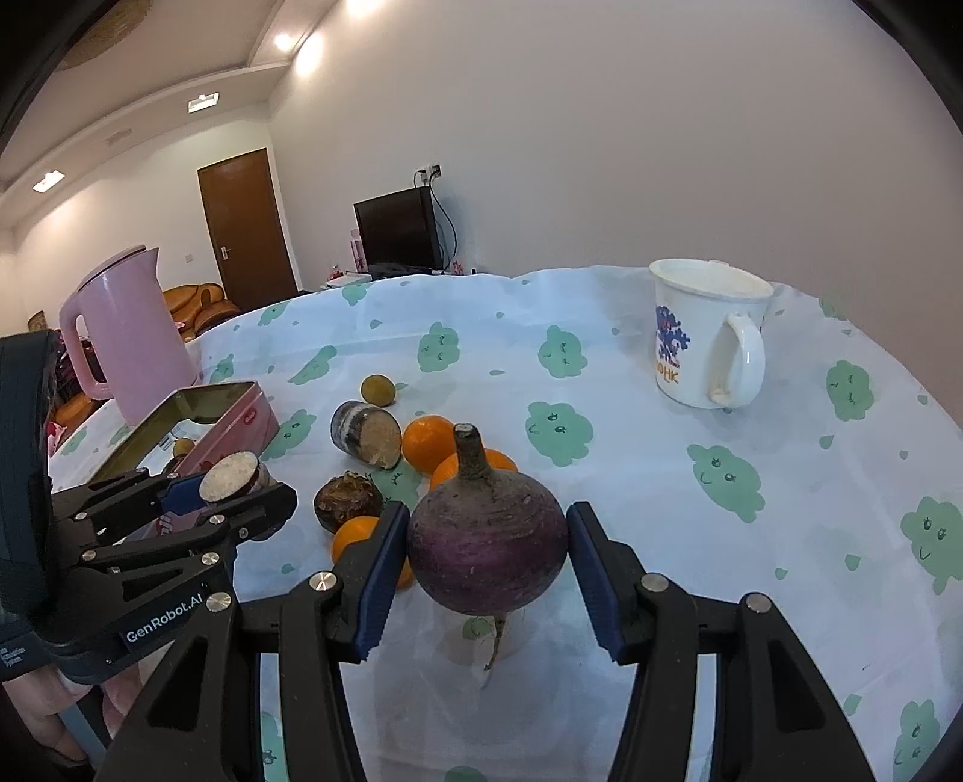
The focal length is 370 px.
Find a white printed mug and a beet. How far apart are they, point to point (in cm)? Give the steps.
White printed mug: pixel (710, 305), depth ~ 19.7 cm
Beet: pixel (489, 536), depth ~ 9.7 cm
Gap in the image plane ~ 17.5 cm
Depth gap = 19.7 - 9.7 = 10.0 cm
Straight-line distance = sqrt(gap in the image plane**2 + depth gap**2) = sqrt(17.5**2 + 10.0**2) = 20.2 cm
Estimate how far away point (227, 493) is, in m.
0.134
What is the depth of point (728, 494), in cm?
17.8
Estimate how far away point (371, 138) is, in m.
1.727
